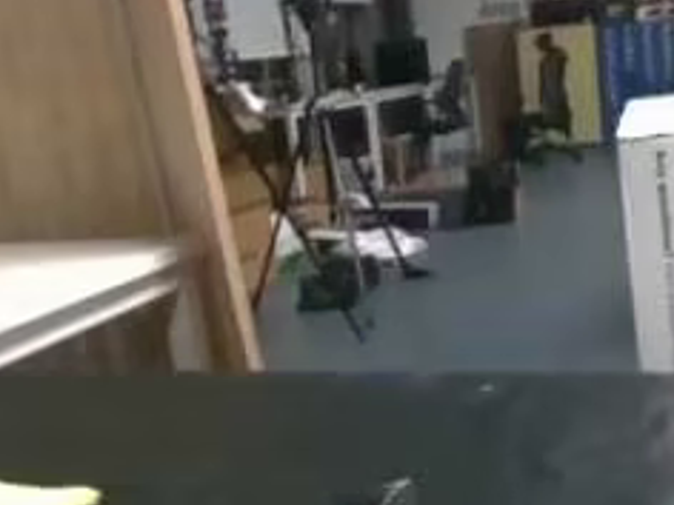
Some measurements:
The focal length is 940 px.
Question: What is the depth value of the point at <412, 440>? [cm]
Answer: Approximately 58.7 cm.

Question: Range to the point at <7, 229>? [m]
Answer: 1.885 m, roughly.

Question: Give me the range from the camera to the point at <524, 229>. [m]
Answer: 5.119 m.

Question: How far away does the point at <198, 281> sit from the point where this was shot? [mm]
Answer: 1487 mm or so.

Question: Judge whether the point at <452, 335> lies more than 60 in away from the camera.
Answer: Yes

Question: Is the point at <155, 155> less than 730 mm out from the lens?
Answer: No

